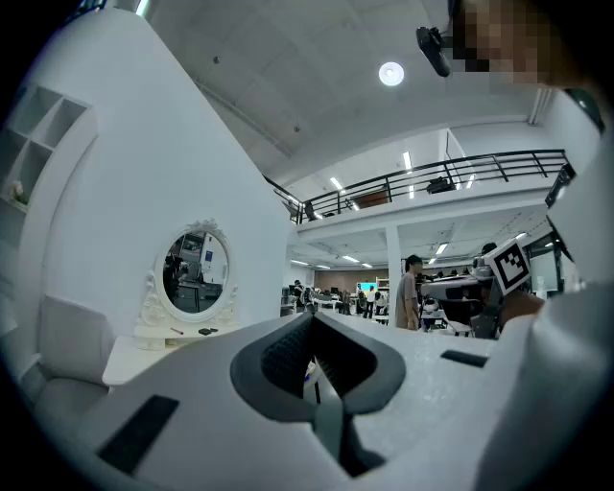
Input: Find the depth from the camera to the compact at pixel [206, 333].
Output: 0.72 m.
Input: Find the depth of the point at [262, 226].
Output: 1.34 m.
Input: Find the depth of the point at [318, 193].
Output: 6.55 m.
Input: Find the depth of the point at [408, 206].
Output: 2.36 m.
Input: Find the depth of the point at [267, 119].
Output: 3.72 m.
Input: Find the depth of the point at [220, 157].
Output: 1.02 m.
